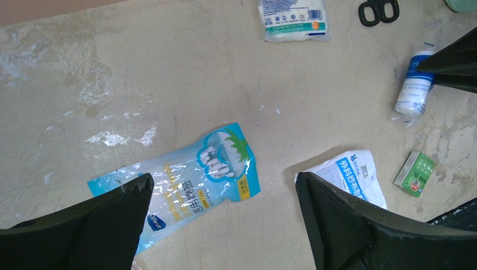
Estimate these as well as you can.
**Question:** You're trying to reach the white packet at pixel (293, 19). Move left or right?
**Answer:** Right.

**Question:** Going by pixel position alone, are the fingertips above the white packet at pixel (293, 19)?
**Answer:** No.

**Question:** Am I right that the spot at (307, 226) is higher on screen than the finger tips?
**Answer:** No.

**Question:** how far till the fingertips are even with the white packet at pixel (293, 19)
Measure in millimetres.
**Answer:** 213 millimetres.

